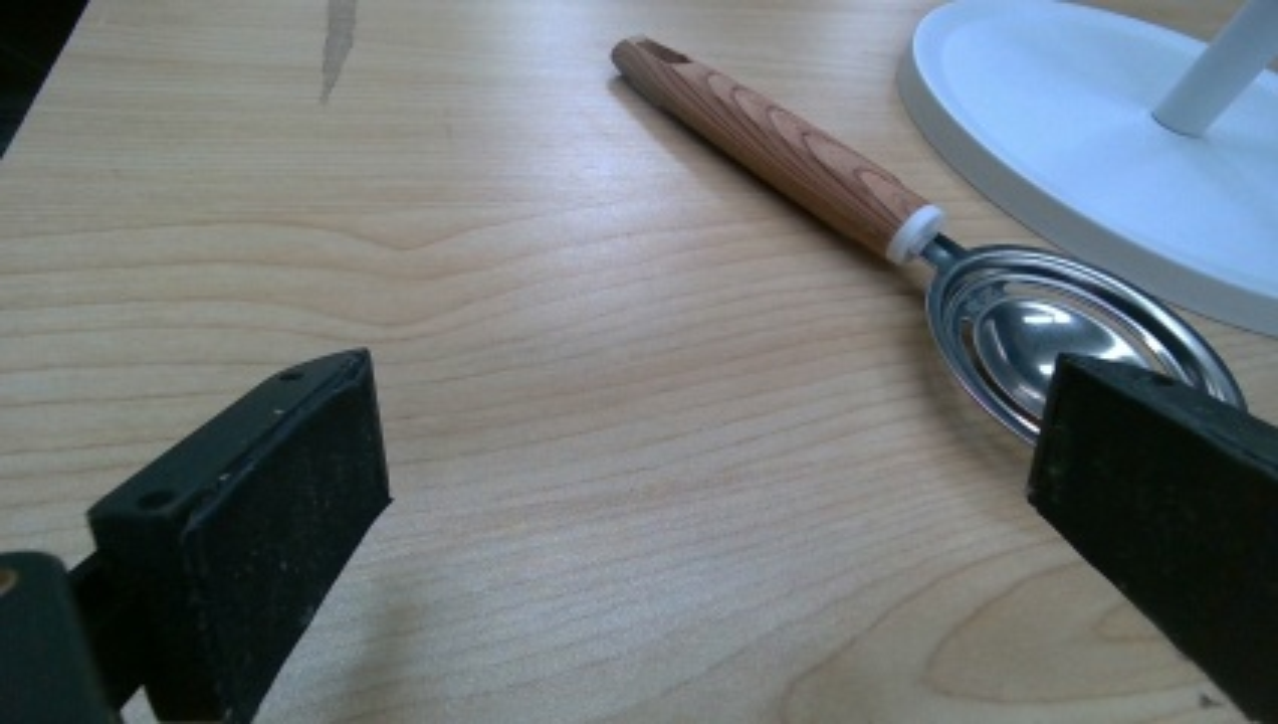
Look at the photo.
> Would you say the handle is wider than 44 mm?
no
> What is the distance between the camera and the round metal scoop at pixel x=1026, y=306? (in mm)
162 mm
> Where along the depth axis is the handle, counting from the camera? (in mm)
180 mm
